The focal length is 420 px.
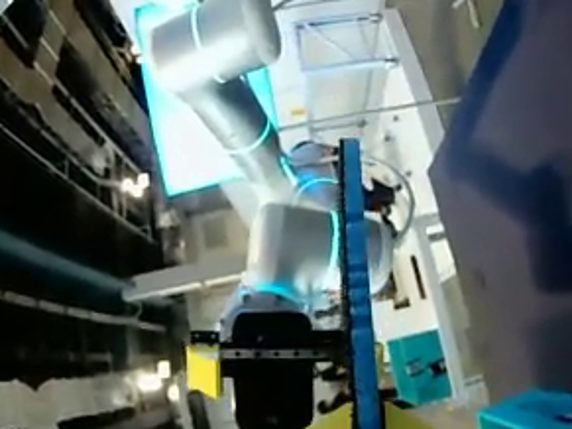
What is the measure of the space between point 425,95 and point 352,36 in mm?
965

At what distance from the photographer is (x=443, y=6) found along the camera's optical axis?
2395 mm

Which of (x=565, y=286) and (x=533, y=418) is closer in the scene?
(x=533, y=418)

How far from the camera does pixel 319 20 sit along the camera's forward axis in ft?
10.87

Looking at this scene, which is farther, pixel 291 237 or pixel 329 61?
pixel 329 61

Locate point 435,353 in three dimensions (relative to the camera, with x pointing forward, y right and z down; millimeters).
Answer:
(1503, 579, 550)

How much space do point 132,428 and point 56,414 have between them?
170.7 centimetres

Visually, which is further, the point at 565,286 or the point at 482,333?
the point at 482,333

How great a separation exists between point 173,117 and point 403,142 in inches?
82.08

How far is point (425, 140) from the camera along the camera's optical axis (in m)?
2.83

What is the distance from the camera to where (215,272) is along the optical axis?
639.7 cm

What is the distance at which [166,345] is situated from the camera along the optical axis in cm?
741.1

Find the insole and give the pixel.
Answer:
(360,357)

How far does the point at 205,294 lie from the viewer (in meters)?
7.51

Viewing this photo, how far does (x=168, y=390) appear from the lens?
7025 mm

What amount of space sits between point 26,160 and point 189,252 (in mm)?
3208

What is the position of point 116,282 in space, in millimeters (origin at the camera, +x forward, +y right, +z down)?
(6410, -2827, 1043)

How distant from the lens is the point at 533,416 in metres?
0.50
